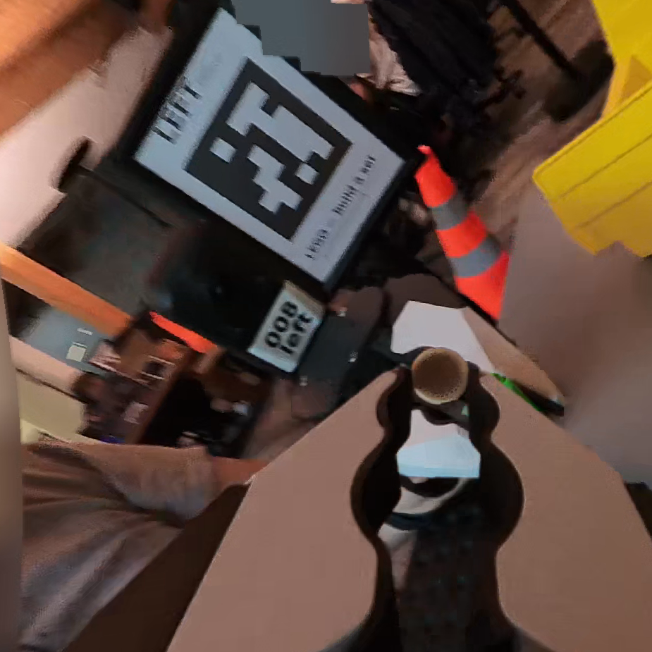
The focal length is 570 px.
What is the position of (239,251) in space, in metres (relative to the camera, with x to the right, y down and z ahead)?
(-0.034, -0.029, 0.269)

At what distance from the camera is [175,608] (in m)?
0.07

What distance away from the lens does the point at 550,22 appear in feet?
12.71

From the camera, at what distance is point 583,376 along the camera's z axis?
340 millimetres

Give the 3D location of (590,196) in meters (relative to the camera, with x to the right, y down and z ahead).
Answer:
(0.159, -0.076, 0.330)

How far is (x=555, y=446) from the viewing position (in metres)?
0.09

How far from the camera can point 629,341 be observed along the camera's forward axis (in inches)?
12.68

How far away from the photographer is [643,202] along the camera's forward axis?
32.1 cm

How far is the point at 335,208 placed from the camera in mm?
808

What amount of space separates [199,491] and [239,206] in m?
0.42

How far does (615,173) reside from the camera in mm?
313

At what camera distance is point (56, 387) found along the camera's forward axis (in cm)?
492.5

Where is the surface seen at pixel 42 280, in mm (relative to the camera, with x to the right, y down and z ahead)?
(-1917, -248, 4654)
